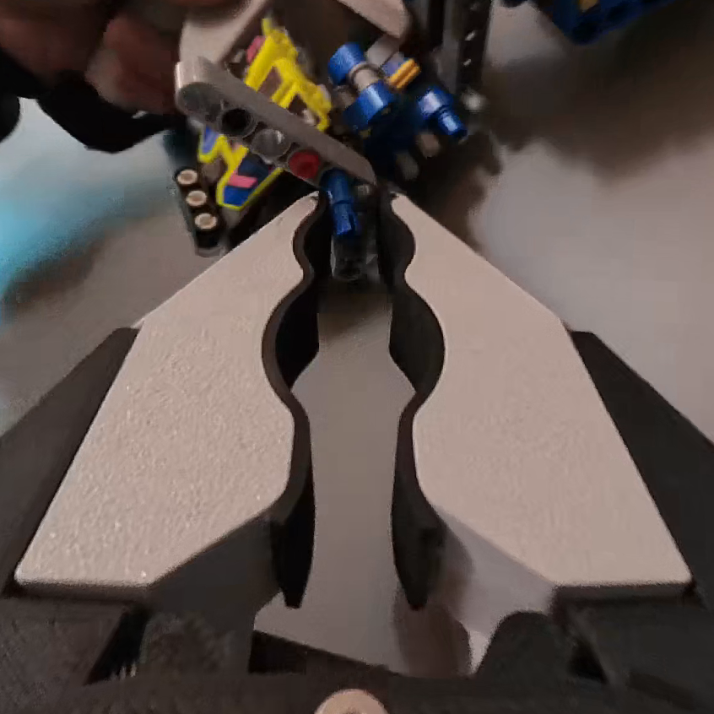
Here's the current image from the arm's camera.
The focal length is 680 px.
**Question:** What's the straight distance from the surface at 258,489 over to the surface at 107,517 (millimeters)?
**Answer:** 15 millimeters

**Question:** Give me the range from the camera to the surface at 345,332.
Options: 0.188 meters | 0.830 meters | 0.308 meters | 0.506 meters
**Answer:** 0.188 meters

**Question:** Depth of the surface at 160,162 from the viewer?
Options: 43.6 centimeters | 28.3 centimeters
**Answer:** 28.3 centimeters

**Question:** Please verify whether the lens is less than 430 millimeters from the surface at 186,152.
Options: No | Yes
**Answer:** Yes

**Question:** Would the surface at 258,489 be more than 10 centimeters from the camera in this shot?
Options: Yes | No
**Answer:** No

